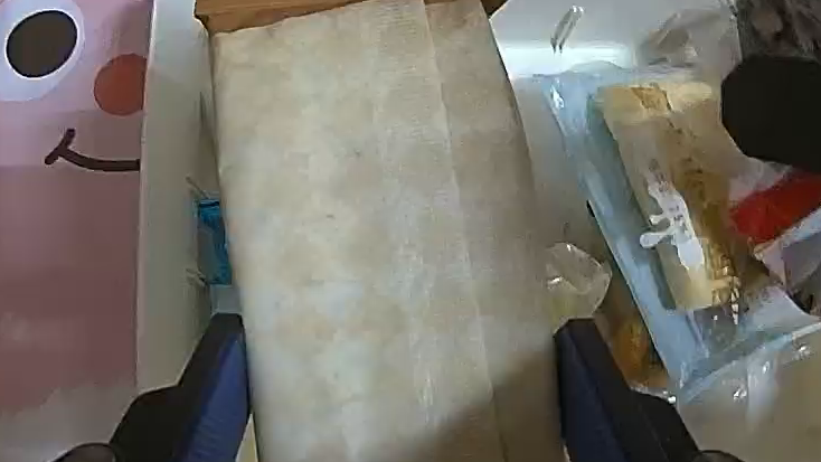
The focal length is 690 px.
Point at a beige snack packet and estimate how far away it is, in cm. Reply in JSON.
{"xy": [376, 182], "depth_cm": 12.0}
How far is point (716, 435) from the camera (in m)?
0.29
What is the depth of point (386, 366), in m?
0.11
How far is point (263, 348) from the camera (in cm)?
11.3
